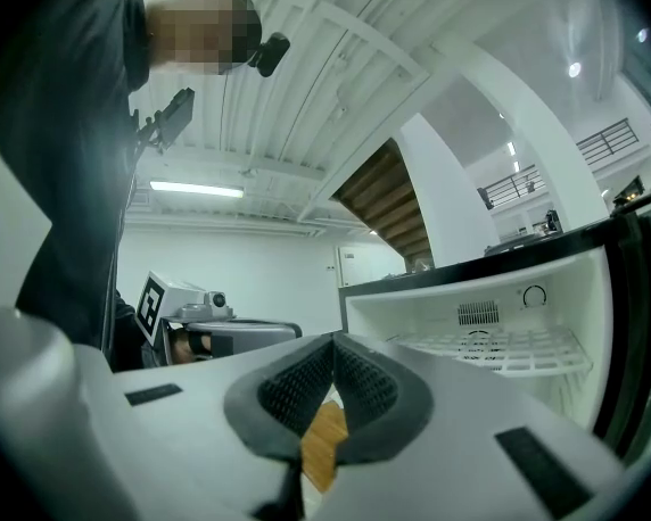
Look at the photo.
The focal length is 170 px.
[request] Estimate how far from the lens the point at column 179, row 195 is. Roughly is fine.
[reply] around 2.2m
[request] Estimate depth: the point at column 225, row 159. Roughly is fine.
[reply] around 1.7m
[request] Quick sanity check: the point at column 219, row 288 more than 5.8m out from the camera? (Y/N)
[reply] N
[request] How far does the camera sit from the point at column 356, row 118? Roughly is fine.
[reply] around 1.5m
